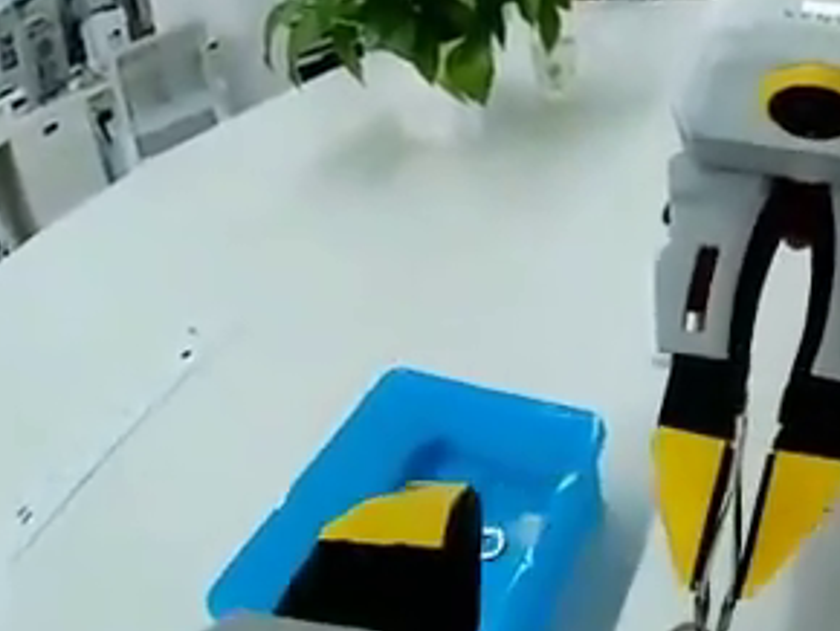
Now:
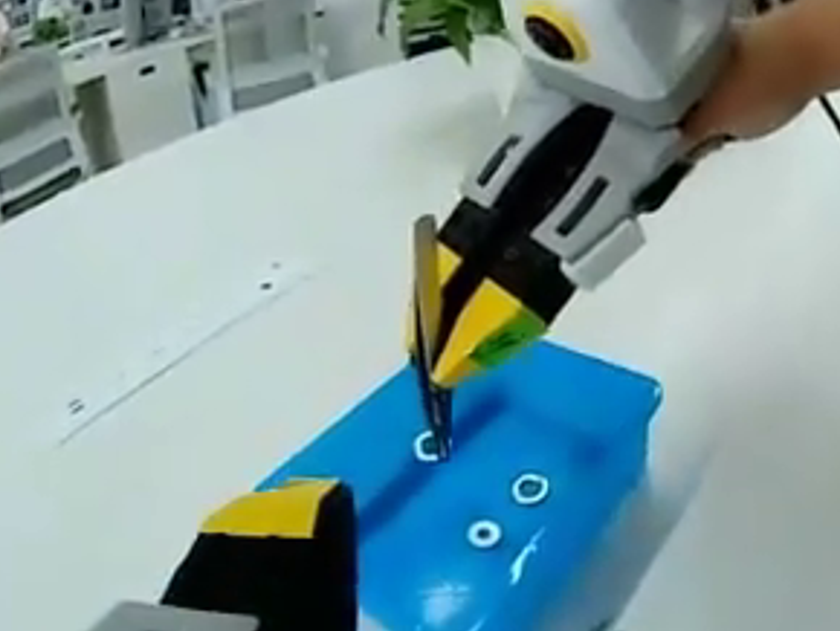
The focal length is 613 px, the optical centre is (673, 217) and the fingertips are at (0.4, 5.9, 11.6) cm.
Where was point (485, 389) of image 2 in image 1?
[429, 443]
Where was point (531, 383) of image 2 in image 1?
[475, 432]
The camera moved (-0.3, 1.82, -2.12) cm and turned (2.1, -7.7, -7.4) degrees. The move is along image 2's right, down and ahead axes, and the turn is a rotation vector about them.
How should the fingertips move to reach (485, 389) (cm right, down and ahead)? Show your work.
In image 1: (429, 443)
Lens distortion: too large to triangulate
Estimated depth ≈ 32.9 cm
Right of the camera ≈ -10.8 cm
Down from the camera ≈ 9.8 cm
From the fingertips = (right, down, depth) - fingertips = (-10.8, 9.8, 32.9) - (0.4, 5.9, 11.6) = (-11.2, 3.9, 21.3) cm
Between the fingers? no
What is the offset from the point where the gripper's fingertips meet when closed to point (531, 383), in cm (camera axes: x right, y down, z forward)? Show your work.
In image 1: (475, 432)
Lens distortion: too large to triangulate
Estimated depth ≈ 31.7 cm
Right of the camera ≈ -7.7 cm
Down from the camera ≈ 9.0 cm
From the fingertips = (right, down, depth) - fingertips = (-7.7, 9.0, 31.7) - (0.4, 5.9, 11.6) = (-8.1, 3.1, 20.1) cm
Between the fingers? no
